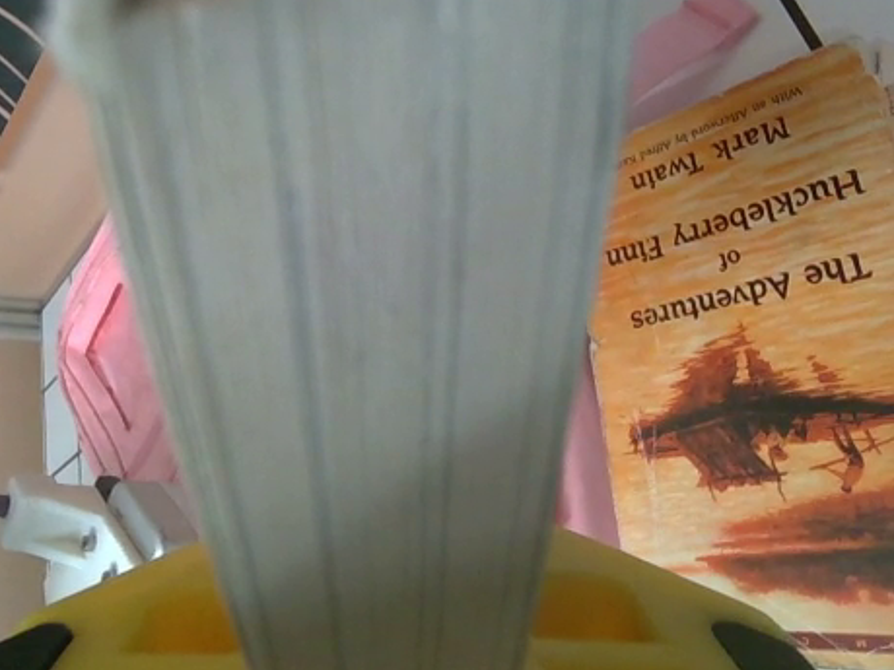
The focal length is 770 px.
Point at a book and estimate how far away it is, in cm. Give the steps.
Location: (790, 377)
Endpoints: (744, 86), (836, 667)
Apparent span = √((836 - 744)² + (667 - 86)²) = 588 px
Physical span ≈ 17.5 cm
Distance from the camera = focal length × physical span / apparent span = 770 × 17.5 / 588 = 22.9 cm
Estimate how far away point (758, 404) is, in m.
0.236
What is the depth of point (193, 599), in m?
0.071
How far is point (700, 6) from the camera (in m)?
0.289
